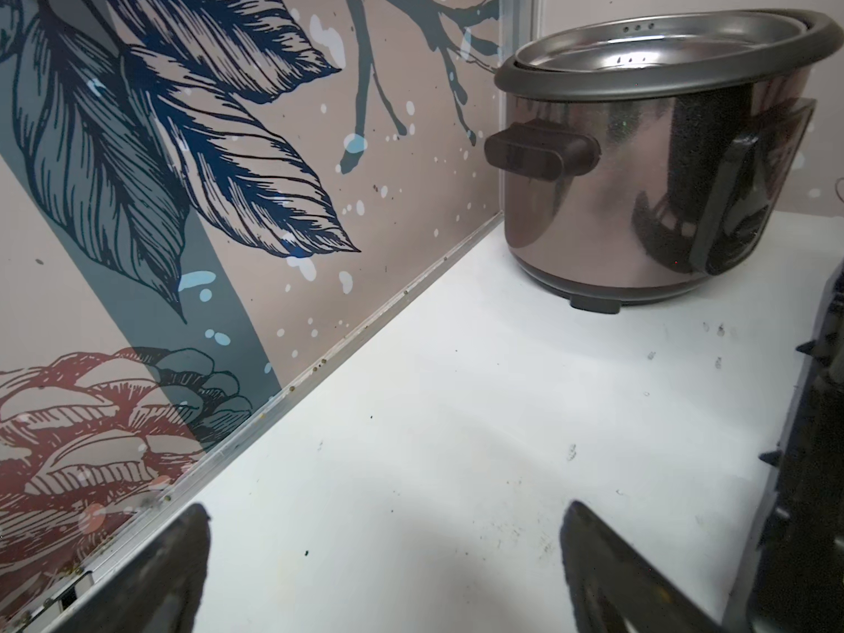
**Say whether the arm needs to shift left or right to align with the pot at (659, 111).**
right

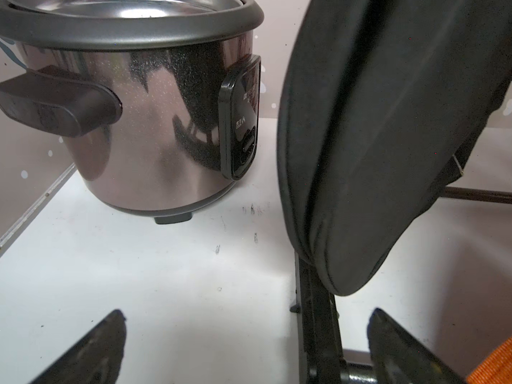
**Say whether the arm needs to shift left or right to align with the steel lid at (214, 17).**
left

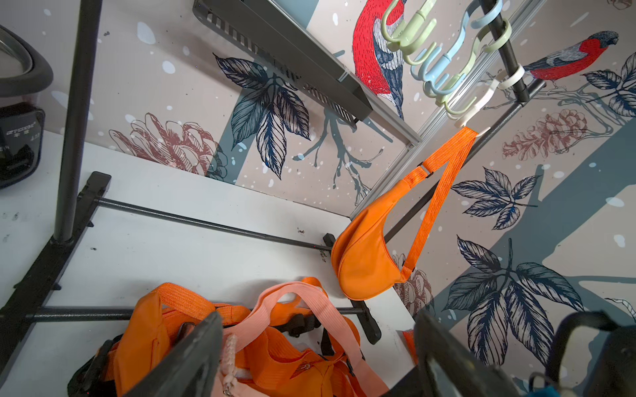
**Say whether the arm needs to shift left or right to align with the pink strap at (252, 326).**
left

